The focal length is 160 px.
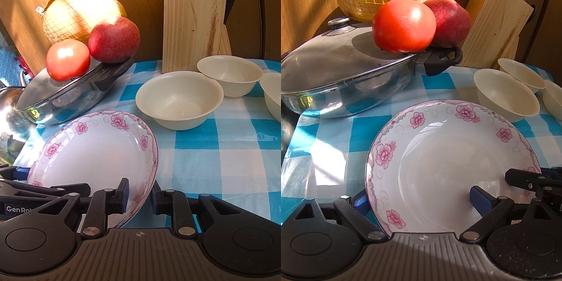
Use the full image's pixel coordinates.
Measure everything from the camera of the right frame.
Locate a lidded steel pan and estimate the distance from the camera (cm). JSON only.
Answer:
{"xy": [342, 71], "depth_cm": 13.9}

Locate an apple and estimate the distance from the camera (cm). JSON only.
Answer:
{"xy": [450, 21], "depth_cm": 16.0}

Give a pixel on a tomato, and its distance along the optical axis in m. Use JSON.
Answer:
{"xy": [403, 23], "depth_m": 0.118}

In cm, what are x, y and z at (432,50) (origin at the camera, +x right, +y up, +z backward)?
(1.6, 13.3, -21.0)

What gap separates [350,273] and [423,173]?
5.17 inches

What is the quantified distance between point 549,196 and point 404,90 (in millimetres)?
241

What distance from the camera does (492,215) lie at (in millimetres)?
72

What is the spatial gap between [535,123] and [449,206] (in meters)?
0.22

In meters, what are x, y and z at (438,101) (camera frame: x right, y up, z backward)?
(0.019, 0.045, -0.181)

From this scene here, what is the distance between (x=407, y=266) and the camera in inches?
1.63

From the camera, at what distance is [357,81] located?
0.14 m

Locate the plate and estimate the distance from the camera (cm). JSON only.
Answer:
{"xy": [443, 164], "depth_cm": 17.1}

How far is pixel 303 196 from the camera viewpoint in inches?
5.63

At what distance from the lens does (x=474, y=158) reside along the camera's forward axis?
0.18 metres

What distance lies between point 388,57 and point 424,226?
0.567ft

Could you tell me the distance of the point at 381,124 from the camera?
21.0 centimetres

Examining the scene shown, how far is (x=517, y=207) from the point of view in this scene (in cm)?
7.9

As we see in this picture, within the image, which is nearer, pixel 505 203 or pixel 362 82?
pixel 505 203

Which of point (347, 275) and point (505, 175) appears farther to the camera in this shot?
point (505, 175)

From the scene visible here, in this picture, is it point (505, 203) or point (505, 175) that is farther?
point (505, 175)

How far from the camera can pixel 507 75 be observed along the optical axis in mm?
244
